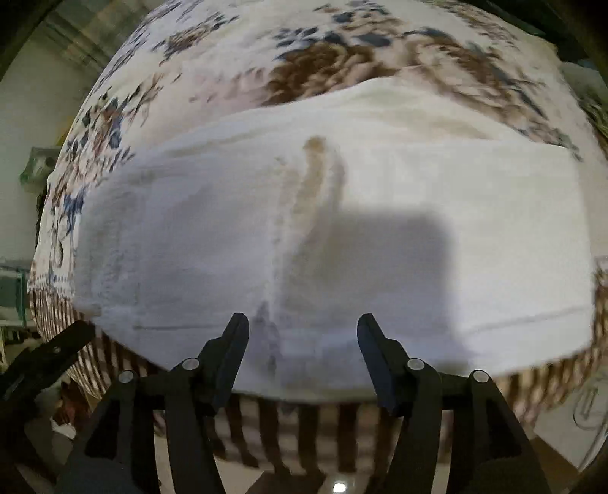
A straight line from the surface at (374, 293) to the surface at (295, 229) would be 0.059 m long.
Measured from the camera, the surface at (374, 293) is 0.125 m away.
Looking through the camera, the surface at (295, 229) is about 0.135 m away.
